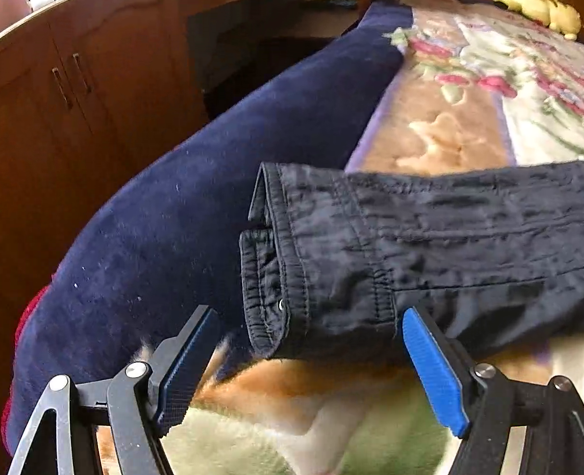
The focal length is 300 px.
Operator: Which object has the greater depth, the surface at <104, 327> or the dark blue blanket at <174, 225>?
Robot: The dark blue blanket at <174, 225>.
Operator: In terms of distance from the camera, does the surface at <287, 139> exceed the surface at <306, 455>? True or false?
Robot: True.
Operator: From the camera, how far is the surface at <101, 175> in cm?
Robot: 60.9 centimeters.
Operator: If you measured from the camera, would the surface at <252, 263> or the surface at <378, 446> be closer?
Robot: The surface at <378, 446>.
Operator: Let me know the depth of the surface at <445, 462>. I need it in cm.
Robot: 8.6 centimeters.
